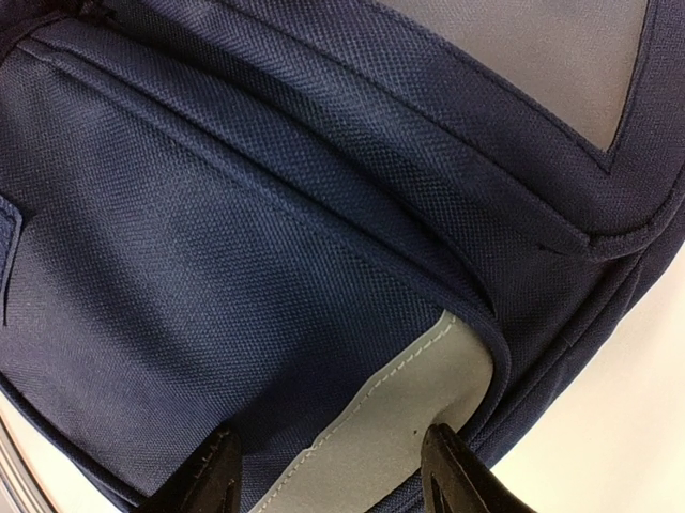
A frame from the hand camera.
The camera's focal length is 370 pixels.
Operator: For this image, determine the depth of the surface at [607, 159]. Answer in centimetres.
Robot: Approximately 7.7 centimetres.
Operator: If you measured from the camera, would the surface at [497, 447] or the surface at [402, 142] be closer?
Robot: That's the surface at [402, 142].
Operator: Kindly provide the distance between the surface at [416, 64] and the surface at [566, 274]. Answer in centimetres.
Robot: approx 6.6 centimetres
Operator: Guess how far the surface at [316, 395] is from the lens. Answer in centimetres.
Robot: I'd estimate 9.2 centimetres.
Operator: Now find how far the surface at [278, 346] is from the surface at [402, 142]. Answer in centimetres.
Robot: I'd say 5.5 centimetres.
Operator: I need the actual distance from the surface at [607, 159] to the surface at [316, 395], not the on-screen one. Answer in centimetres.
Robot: About 10.0 centimetres, straight-line.
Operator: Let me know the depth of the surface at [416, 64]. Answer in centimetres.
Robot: Depth: 6.9 centimetres.
